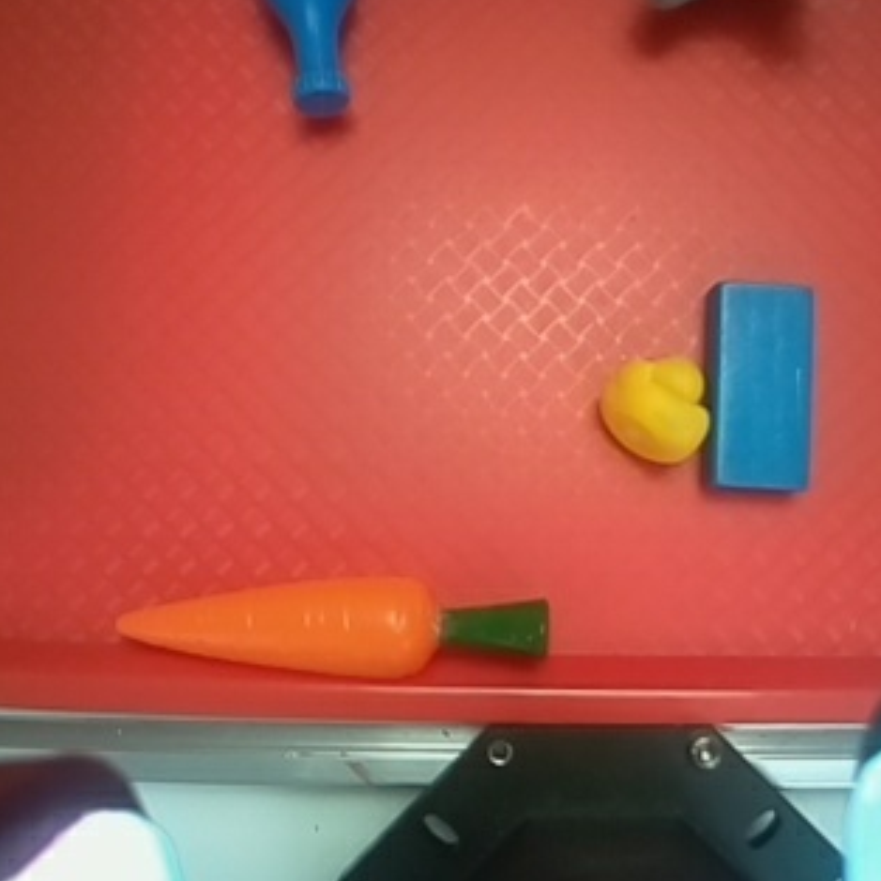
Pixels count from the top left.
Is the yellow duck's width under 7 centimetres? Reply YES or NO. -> YES
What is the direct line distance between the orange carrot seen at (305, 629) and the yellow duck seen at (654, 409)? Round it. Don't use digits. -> eleven centimetres
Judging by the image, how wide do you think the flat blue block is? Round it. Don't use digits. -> three centimetres
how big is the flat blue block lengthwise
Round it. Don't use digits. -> six centimetres
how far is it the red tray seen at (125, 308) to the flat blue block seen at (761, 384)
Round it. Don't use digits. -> nineteen centimetres
